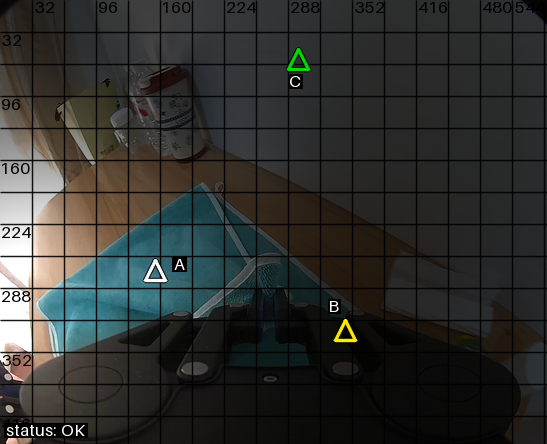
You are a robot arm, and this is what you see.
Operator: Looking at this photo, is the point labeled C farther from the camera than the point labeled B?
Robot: Yes.
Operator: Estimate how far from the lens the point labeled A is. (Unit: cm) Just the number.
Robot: 28.9
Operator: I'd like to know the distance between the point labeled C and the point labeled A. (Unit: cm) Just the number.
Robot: 28.8
